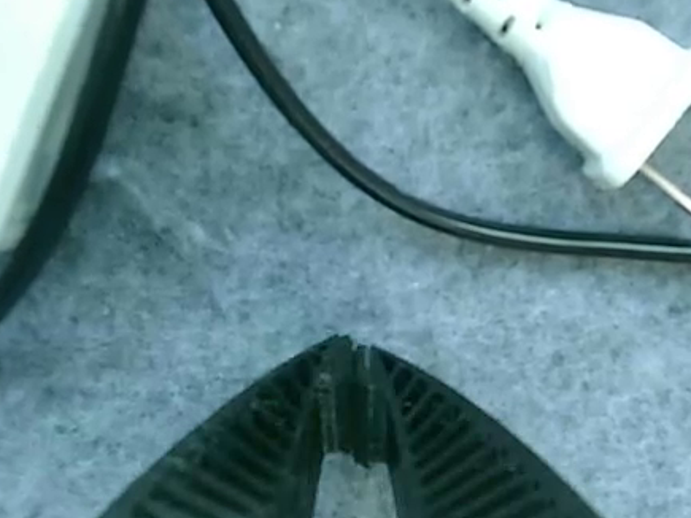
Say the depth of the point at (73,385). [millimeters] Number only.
141

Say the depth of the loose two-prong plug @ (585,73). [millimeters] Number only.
111

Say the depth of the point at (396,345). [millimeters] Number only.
131

